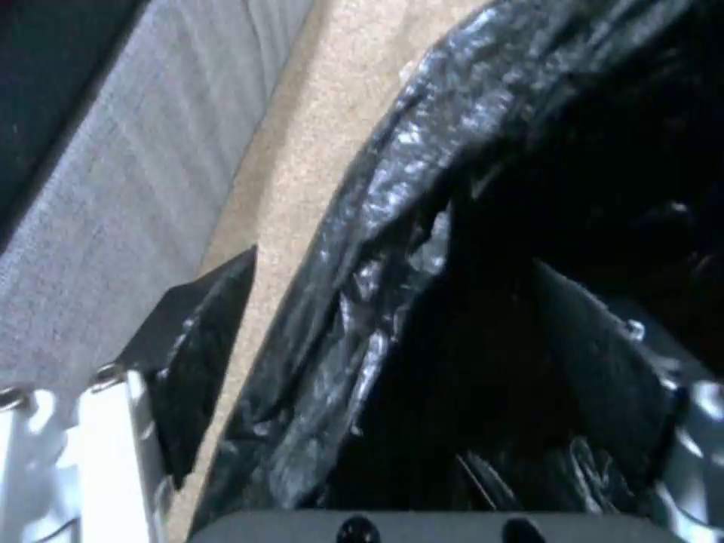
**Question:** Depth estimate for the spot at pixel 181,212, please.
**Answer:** Around 36.8 centimetres.

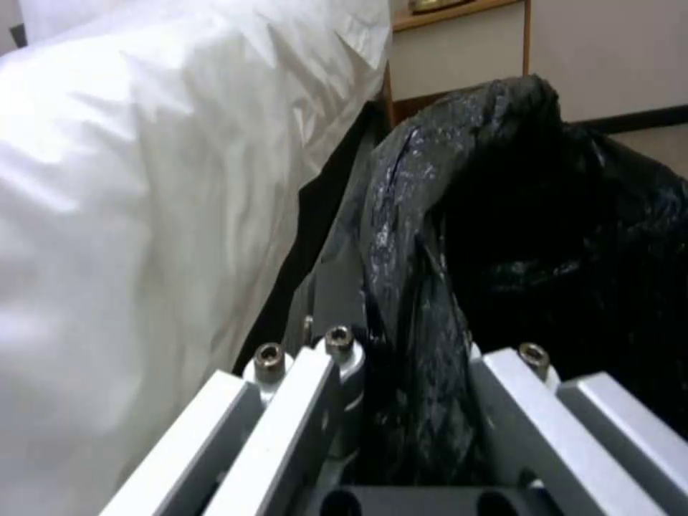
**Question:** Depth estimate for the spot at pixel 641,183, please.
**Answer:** Around 18.2 centimetres.

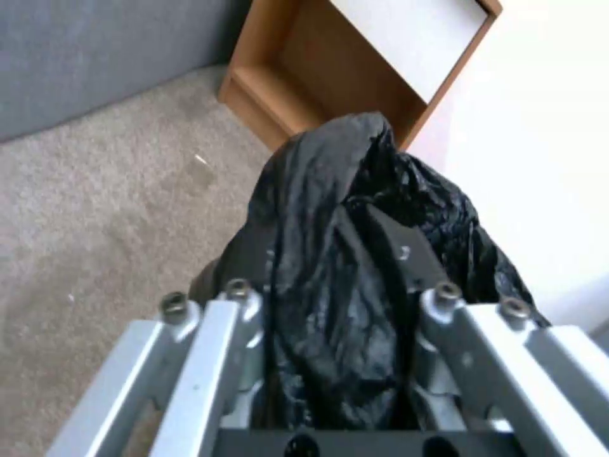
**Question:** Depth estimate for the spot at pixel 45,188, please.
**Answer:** Around 36.7 centimetres.

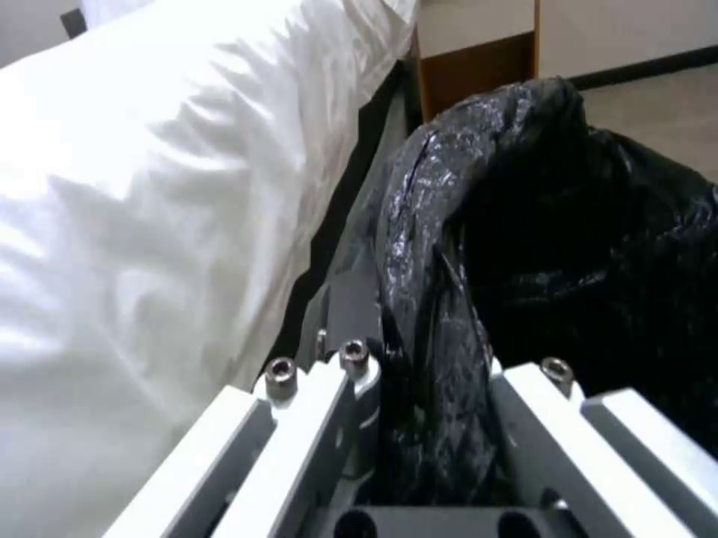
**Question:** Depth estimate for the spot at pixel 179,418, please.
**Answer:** Around 28.5 centimetres.

